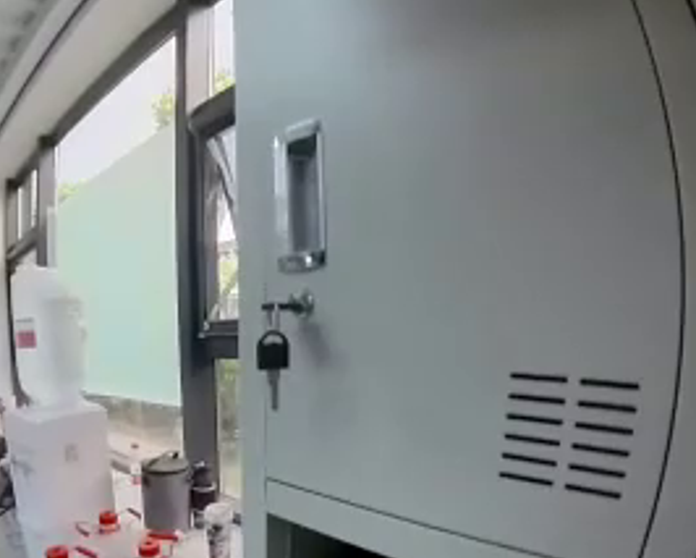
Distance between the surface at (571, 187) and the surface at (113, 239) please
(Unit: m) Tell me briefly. About 2.09 meters apart.
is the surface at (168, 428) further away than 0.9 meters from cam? yes
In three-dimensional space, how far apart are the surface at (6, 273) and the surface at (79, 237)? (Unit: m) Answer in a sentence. My estimate is 1.42 meters.
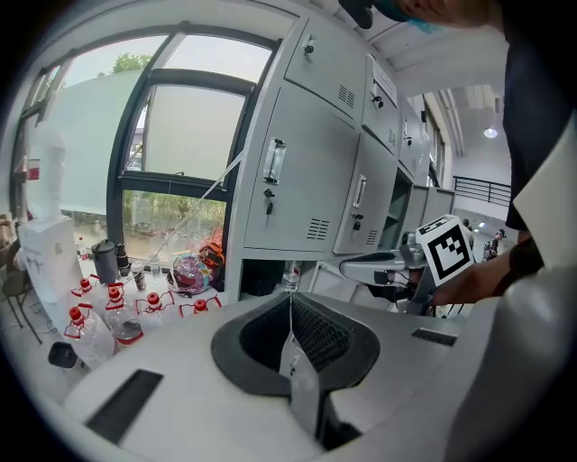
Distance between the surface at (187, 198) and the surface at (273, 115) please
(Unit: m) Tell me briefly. About 0.88 meters apart.
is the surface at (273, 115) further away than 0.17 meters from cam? yes
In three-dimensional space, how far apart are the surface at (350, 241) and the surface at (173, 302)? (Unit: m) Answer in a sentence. My estimate is 0.93 meters.
